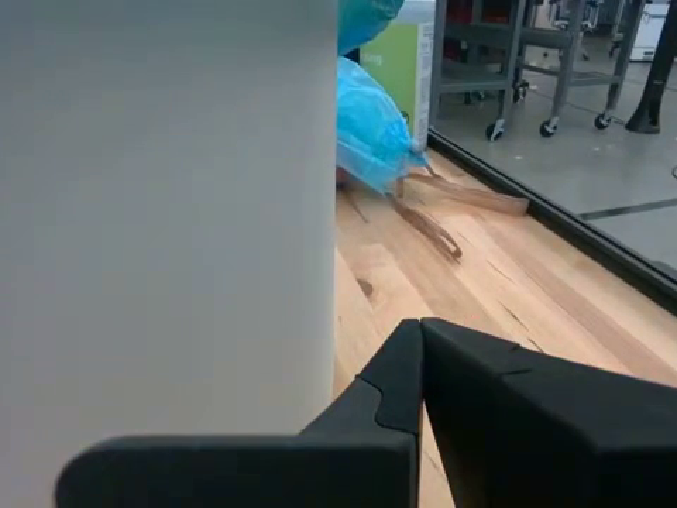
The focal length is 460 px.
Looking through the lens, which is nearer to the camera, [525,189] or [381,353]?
[381,353]

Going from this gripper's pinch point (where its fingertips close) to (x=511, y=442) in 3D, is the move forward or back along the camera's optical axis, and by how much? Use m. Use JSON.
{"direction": "back", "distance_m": 0.052}

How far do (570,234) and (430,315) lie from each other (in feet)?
0.667

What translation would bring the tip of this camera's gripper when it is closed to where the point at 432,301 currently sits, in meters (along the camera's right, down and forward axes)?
(0.060, 0.021, 0.271)

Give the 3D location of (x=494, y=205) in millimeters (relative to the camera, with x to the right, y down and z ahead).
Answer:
(184, -57, 526)

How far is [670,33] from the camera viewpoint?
3.213 m

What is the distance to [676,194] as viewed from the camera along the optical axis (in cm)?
237.5

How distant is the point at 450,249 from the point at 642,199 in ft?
8.039

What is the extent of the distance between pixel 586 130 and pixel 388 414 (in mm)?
3944

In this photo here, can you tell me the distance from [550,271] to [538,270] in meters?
0.011

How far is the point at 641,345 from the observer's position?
1.062ft

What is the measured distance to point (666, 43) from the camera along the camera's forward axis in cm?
324.0

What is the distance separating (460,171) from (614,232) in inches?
71.27

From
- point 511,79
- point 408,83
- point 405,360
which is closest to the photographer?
point 405,360

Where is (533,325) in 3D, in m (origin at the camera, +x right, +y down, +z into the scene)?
(0.154, 0.056, 0.348)

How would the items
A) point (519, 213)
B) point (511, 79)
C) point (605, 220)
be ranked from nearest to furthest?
point (519, 213) → point (605, 220) → point (511, 79)

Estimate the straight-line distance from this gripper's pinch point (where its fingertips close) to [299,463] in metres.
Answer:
0.076

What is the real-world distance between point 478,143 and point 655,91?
1552 millimetres

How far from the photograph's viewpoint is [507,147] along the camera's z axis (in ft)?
10.152

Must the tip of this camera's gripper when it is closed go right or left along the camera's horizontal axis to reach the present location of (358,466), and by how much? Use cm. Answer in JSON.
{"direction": "left", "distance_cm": 1.8}

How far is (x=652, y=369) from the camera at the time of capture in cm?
30.3

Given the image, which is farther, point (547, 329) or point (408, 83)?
point (408, 83)

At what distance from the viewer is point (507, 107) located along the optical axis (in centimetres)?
330.9

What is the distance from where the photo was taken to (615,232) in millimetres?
2048

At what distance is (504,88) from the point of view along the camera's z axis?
324.0cm

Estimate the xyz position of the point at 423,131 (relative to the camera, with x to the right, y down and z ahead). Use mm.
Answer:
(131, -187, 691)

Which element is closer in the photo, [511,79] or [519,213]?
[519,213]
